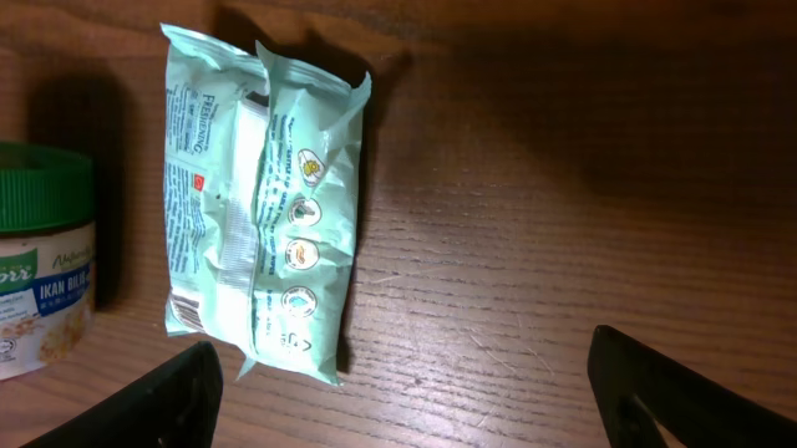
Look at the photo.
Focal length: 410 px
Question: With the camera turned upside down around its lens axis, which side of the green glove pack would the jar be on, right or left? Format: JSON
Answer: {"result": "right"}

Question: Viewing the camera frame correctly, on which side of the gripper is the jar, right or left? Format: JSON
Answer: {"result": "left"}

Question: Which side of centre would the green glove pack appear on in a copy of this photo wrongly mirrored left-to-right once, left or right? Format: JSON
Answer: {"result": "right"}

